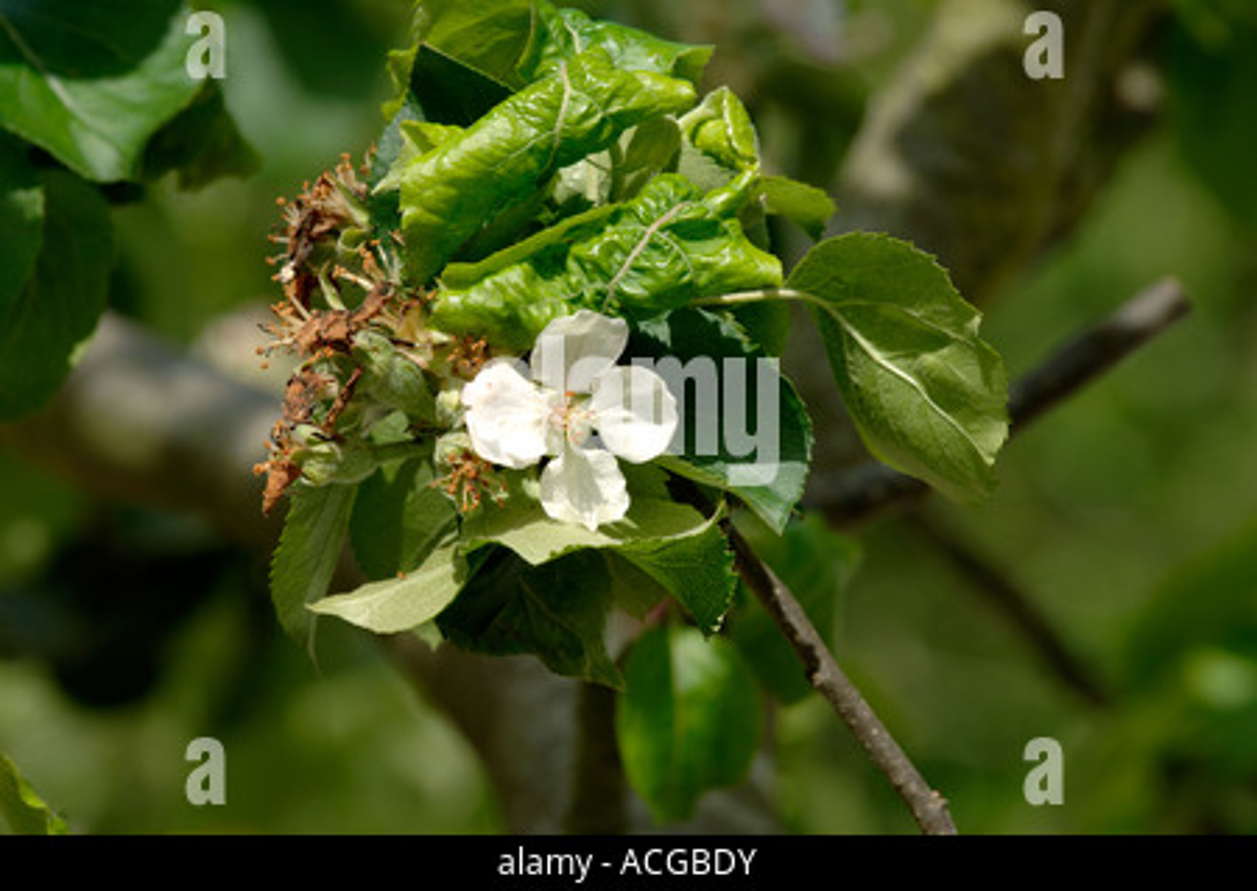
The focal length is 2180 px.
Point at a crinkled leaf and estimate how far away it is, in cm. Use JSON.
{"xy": [618, 266], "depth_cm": 36.7}
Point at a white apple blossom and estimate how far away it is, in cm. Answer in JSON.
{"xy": [574, 417], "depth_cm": 36.6}
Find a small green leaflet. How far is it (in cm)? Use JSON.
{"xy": [632, 537], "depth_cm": 36.6}
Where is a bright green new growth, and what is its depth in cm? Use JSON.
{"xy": [523, 152], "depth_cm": 36.8}
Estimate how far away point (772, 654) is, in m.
0.513
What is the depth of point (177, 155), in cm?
50.7
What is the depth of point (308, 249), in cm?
39.1
